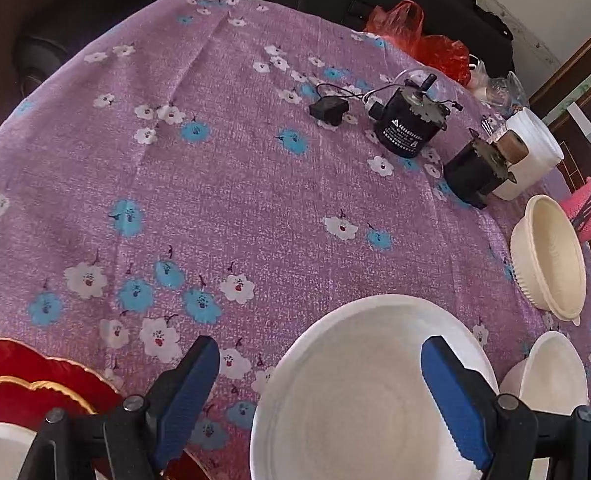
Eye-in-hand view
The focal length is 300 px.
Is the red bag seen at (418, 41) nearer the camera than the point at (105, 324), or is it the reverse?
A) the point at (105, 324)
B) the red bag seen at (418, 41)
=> A
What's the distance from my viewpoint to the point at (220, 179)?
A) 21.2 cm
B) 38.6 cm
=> A
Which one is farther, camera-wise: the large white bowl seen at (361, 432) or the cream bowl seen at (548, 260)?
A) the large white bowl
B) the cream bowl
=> B
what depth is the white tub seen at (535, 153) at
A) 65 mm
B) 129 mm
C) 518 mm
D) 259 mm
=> D
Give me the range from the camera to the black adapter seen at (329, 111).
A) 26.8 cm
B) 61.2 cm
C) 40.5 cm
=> A
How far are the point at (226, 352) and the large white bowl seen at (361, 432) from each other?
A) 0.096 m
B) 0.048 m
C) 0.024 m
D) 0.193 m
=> A
